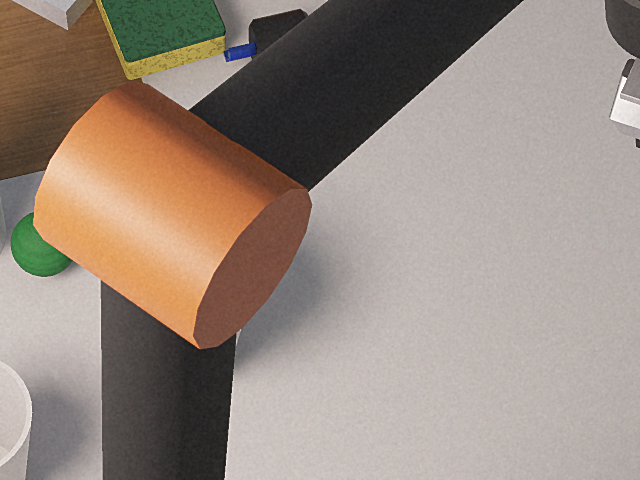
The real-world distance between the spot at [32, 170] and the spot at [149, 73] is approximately 0.3 ft.
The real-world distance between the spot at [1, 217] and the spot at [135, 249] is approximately 2.1 ft.
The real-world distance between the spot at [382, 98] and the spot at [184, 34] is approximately 2.0 ft.
